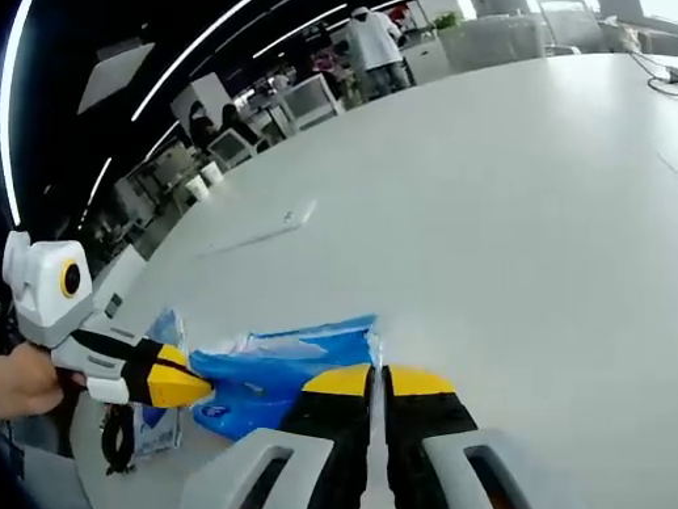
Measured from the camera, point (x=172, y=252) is 2.2ft away.
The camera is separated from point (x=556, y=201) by 0.6ft.
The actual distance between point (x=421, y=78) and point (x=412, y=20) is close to 8.2ft.
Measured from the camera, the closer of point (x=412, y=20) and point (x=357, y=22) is point (x=357, y=22).
